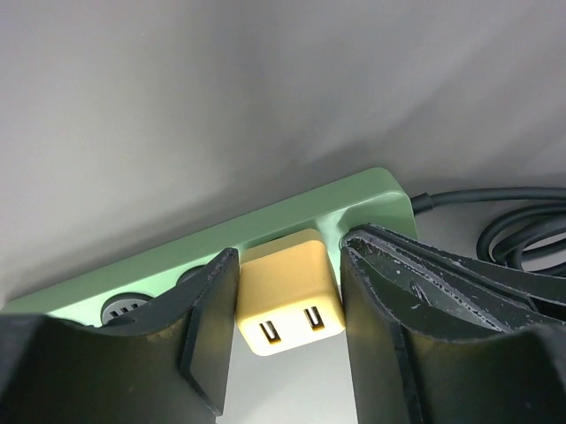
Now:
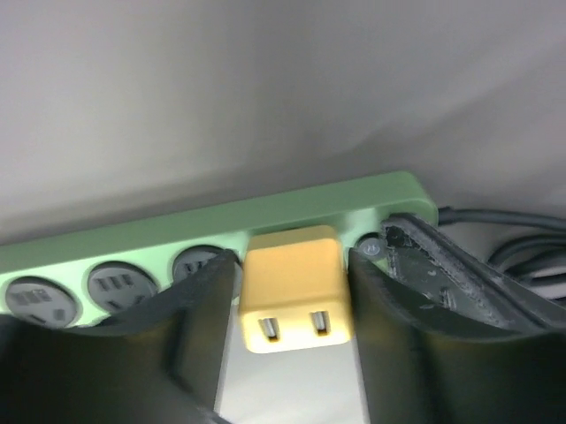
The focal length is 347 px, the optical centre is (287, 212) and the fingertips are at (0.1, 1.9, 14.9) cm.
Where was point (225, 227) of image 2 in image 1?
[220, 245]
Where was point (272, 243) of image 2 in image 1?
[264, 252]
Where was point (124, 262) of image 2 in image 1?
[133, 293]
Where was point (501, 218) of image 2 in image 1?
[480, 196]
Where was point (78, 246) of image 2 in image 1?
[91, 284]
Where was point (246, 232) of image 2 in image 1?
[240, 247]
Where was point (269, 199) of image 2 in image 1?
[258, 213]
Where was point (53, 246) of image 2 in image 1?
[69, 289]
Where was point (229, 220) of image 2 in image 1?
[223, 238]
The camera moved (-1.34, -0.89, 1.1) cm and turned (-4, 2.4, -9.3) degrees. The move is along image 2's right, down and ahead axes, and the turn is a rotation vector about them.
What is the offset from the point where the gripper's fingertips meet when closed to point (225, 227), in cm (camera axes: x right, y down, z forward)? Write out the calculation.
Same point in image 1: (220, 245)
Lens distortion: small
With the camera's turn undone = (220, 245) rotated by (4, -2.4, 9.3) degrees = (203, 208)
Parallax in x = 203 − 225 = -22 px
Pixels from centre = 203 − 287 = -84 px
Depth = (focal length × move right − pixels from centre × move ahead) / parallax = (347 × (-1.34) − (-84) × 1.1) / (-22) = (-464.98 − (-92.4)) / (-22) = -372.58 / (-22) = 16.9 cm
Right of the camera = (x − centre x) × depth / focal length = (225 − 287) × 16.9 / 347 = -3.0 cm
Down from the camera = (y − centre y) × depth / focal length = (227 − 212) × 16.9 / 347 = 0.7 cm
From the fingertips = (right, down, depth) − fingertips = (-3.0, 0.7, 16.9) − (0.1, 1.9, 14.9) = (-3.1, -1.2, 2.0) cm
Between the fingers? no
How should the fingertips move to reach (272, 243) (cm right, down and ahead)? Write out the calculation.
Same point in image 1: (264, 252)
Lens distortion: small
With the camera's turn undone = (264, 252) rotated by (4, -2.4, 9.3) degrees = (245, 222)
Parallax in x = 245 − 272 = -27 px
Pixels from centre = 245 − 287 = -42 px
Depth = (focal length × move right − pixels from centre × move ahead) / parallax = (347 × (-1.34) − (-42) × 1.1) / (-27) = (-464.98 − (-46.2)) / (-27) = -418.78 / (-27) = 15.5 cm
Right of the camera = (x − centre x) × depth / focal length = (272 − 287) × 15.5 / 347 = -0.7 cm
Down from the camera = (y − centre y) × depth / focal length = (243 − 212) × 15.5 / 347 = 1.4 cm
From the fingertips = (right, down, depth) − fingertips = (-0.7, 1.4, 15.5) − (0.1, 1.9, 14.9) = (-0.8, -0.5, 0.6) cm
Between the fingers? maybe
